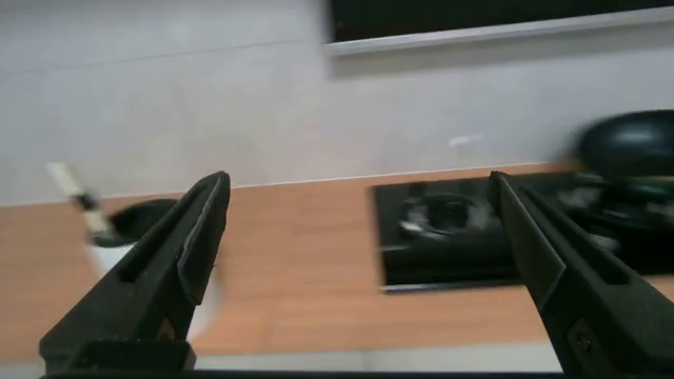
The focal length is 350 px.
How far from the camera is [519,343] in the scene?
528 mm

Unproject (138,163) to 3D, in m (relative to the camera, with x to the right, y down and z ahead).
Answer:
(-0.594, -0.077, 1.024)

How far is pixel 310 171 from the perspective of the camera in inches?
40.47

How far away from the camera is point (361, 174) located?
102.6 centimetres

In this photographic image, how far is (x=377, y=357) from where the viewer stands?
1.807 feet

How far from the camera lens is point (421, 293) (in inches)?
22.88

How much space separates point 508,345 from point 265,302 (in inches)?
15.85

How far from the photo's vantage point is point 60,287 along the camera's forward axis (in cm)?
69.9

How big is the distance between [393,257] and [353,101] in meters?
0.453

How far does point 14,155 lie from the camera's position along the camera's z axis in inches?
40.13

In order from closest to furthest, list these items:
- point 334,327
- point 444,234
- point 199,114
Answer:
1. point 334,327
2. point 444,234
3. point 199,114

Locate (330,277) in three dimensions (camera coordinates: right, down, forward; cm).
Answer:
(-1.1, 16.5, 63.9)

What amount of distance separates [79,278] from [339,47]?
29.63 inches

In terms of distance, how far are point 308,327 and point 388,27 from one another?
642mm

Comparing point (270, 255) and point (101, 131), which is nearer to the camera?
point (270, 255)

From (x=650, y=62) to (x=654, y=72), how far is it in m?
0.031

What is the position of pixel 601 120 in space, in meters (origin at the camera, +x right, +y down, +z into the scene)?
(0.734, -0.190, 0.940)

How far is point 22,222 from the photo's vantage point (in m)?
0.983

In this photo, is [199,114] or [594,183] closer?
[594,183]

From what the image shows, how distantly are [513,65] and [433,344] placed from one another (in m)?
0.733

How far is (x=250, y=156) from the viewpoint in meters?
1.005

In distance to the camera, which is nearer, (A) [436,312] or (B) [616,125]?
(A) [436,312]

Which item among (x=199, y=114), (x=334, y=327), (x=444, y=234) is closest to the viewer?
(x=334, y=327)
